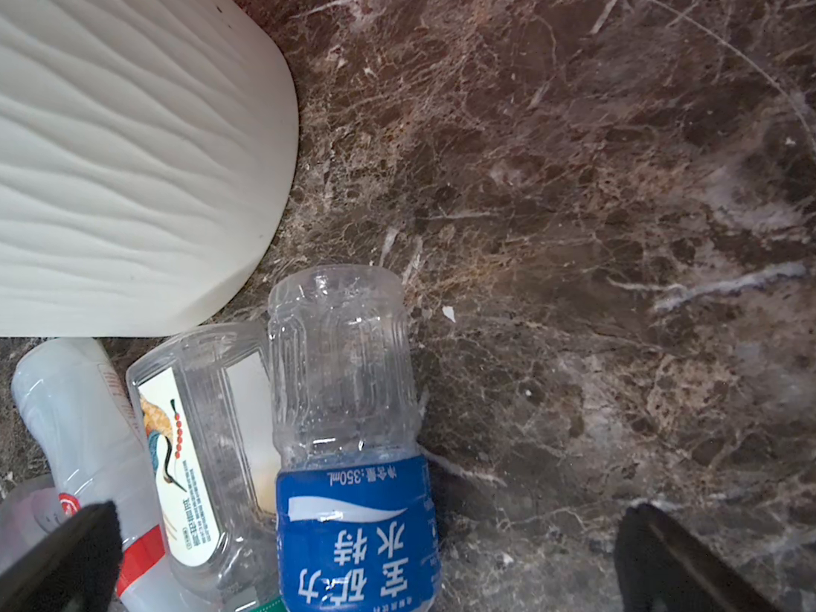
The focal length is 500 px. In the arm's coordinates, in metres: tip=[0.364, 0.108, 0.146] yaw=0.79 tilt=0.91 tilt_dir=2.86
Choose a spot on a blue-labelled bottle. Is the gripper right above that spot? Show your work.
Blue-labelled bottle: at (352, 525)
Where the gripper would land: (541, 467)
Error right in the image ~ -0.052 m
Error up in the image ~ -0.016 m
Image right, in the arm's axes = (cos(yaw), sin(yaw)) = (cos(0.79), sin(0.79)) = (0.704, 0.710)
Image up, in the arm's axes = (-sin(yaw), cos(yaw)) = (-0.710, 0.704)
Move = error right * image right + error up * image up = -0.052 * (0.704, 0.710) + (-0.016) * (-0.710, 0.704) = (-0.025, -0.048) m
Goal = tip + move = (0.364, 0.108) + (-0.025, -0.048) = (0.339, 0.060) m
Length of the move = sqrt((-0.025)**2 + (-0.048)**2) = 0.054 m
Lined up (within 0.02 m)? 0.054 >= 0.02, so no
